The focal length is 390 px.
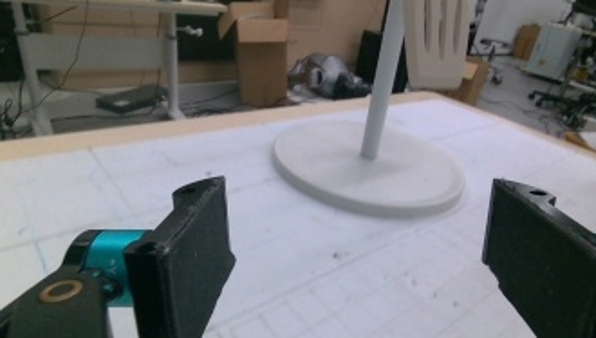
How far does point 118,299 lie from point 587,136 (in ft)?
10.52

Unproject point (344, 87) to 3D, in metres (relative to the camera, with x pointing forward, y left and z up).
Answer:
(2.598, -0.307, 0.534)

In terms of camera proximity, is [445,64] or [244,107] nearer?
[445,64]

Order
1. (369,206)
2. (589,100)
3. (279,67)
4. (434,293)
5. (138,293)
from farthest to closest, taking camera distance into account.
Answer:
(589,100)
(279,67)
(369,206)
(434,293)
(138,293)

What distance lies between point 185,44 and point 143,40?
0.68 metres

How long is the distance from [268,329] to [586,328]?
7.30 inches

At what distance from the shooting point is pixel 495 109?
320.0 centimetres

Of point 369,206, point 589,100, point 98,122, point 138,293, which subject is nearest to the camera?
point 138,293

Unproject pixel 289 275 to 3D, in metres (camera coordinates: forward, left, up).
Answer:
(0.266, 0.005, -0.073)

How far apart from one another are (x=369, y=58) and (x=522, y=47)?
2261mm

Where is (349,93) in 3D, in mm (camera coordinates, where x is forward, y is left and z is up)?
(2588, -342, 497)

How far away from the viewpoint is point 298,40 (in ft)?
9.99

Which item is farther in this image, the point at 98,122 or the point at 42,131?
the point at 98,122

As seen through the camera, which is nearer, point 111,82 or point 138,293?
point 138,293

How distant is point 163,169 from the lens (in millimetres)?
379

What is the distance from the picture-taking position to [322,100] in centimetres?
262.5

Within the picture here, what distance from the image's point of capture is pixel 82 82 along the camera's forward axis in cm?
243.2

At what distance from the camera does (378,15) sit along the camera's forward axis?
343.6cm

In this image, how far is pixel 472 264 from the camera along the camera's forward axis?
297mm

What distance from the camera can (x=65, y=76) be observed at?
2.40m

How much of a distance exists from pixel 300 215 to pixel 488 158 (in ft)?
1.00

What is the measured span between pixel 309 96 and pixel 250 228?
2.38 meters

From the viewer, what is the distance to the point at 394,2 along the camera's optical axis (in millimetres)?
357
